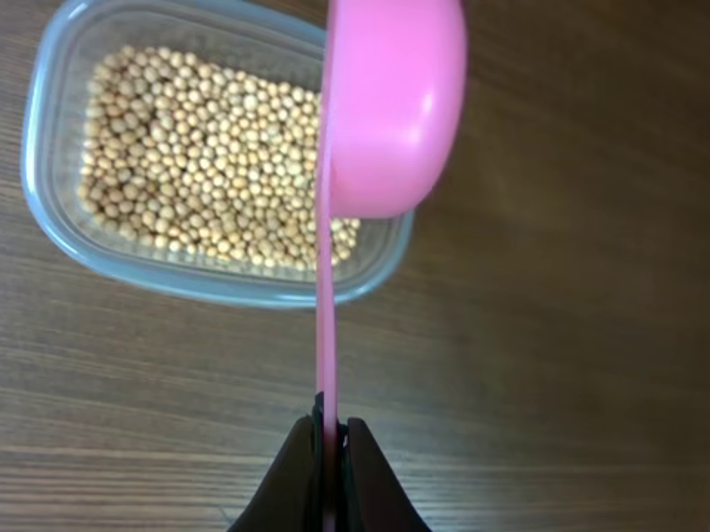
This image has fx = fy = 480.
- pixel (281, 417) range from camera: 29 centimeters
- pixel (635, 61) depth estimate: 37 centimeters
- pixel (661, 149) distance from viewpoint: 39 centimeters
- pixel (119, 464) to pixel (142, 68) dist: 20 centimeters
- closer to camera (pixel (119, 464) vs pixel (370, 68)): pixel (370, 68)
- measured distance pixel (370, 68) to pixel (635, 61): 35 centimeters
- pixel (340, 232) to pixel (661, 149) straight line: 30 centimeters
